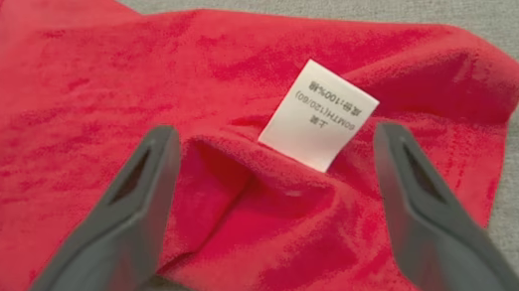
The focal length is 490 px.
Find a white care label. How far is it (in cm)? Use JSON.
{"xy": [318, 114], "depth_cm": 15.7}
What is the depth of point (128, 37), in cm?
21.5
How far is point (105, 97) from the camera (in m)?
0.197
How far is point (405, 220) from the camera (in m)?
0.085
